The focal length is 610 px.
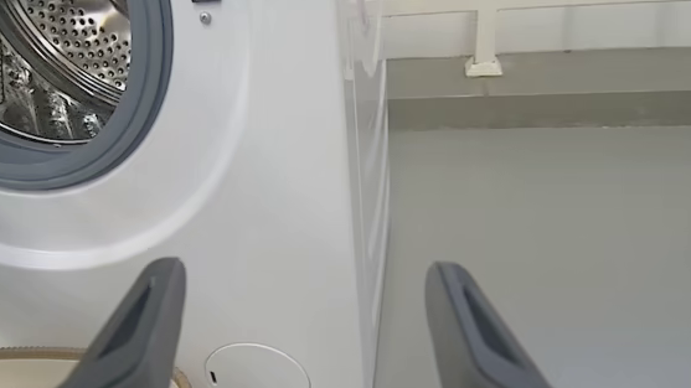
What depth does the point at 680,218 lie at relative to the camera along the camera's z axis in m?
0.890

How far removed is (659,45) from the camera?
123.0cm

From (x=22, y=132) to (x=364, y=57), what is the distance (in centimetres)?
31.7

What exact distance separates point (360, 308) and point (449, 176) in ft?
1.808

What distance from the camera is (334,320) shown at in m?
0.526

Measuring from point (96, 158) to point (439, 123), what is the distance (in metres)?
0.780

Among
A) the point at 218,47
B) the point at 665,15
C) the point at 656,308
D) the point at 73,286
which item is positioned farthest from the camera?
the point at 665,15

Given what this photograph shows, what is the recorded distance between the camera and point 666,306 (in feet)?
2.437

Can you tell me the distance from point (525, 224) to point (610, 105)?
0.370m

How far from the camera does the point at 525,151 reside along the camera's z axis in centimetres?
109.6

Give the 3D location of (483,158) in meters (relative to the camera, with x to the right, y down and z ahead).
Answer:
(0.233, -0.062, 1.082)

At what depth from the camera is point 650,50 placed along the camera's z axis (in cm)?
123.4

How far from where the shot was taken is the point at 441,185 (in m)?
1.018

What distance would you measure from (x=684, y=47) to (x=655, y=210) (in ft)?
1.590

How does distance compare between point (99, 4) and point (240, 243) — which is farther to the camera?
point (99, 4)

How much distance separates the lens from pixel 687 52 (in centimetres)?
121.3

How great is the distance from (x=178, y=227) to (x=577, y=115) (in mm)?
872

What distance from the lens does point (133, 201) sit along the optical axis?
0.511 metres

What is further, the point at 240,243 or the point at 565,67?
the point at 565,67

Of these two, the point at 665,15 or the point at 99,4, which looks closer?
the point at 99,4

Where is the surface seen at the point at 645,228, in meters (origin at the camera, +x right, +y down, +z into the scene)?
(0.405, 0.047, 0.876)

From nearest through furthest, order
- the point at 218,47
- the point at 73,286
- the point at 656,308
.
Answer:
the point at 218,47, the point at 73,286, the point at 656,308

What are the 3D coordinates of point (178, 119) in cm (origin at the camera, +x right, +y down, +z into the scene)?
(-13.0, -5.7, 46.4)
